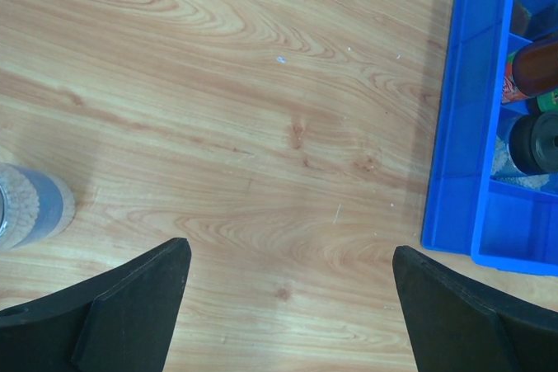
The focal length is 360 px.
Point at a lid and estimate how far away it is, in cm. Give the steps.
Position in the image: (540, 158)
Edge pixels: (540, 115), (544, 173)
Span in the image = √((544 - 540)² + (173 - 115)²) = 58 px
Actual span ≈ 5.4 cm
Distance from the camera = focal length · actual span / span in the image = 360 · 5.4 / 58 = 33.5 cm
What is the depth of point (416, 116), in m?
0.43
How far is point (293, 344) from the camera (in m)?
0.38
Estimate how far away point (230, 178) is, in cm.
36.0
